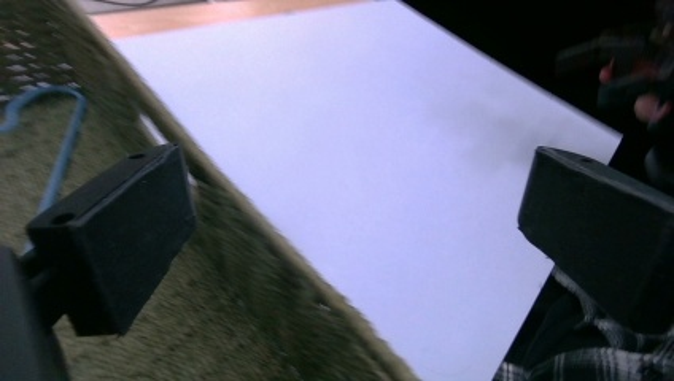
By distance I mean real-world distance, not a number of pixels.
Going straight from the spot at pixel <407, 89> to the spot at pixel <633, 208> covers 444 millimeters.
Of the spot at pixel <536, 99> and the spot at pixel <633, 208>, the one nearer the lens is the spot at pixel <633, 208>.
Weighing the spot at pixel <306, 130> against the spot at pixel <530, 129> for camera distance, the nearer is the spot at pixel <306, 130>.
The segment joining the spot at pixel <379, 319> and the spot at pixel <174, 35> has a length of 410 millimeters.
As the crow flies, the spot at pixel <306, 130> to the spot at pixel <530, 129> is 336 millimeters.
Measured from the camera, the spot at pixel <379, 319> is 251 millimeters away.
